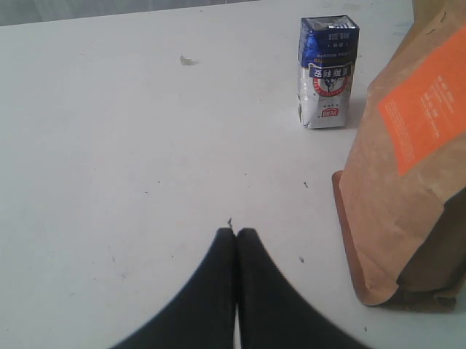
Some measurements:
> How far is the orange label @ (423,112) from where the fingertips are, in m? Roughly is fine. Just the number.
0.13
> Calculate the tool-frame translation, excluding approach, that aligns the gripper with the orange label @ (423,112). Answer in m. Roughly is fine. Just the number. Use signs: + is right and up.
(0.10, 0.03)
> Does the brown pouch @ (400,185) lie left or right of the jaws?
right
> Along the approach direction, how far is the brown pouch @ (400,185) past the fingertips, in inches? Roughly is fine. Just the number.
3
